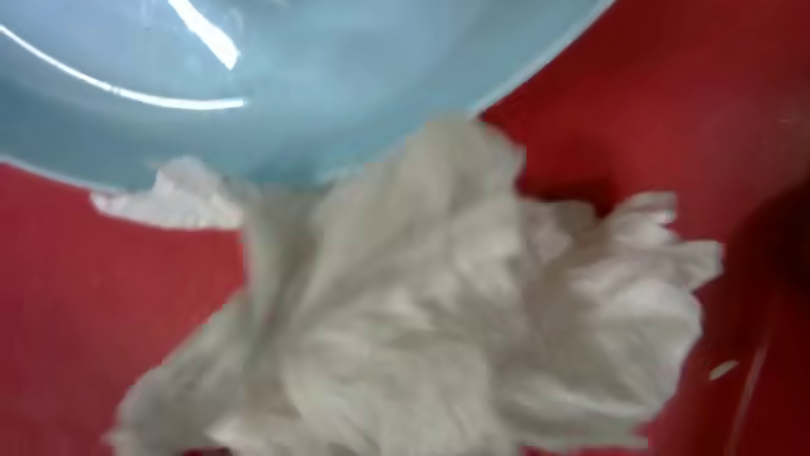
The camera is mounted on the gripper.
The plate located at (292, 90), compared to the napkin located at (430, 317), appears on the left side in the image.
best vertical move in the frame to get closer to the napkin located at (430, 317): up
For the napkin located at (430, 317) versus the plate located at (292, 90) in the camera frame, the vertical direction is down.
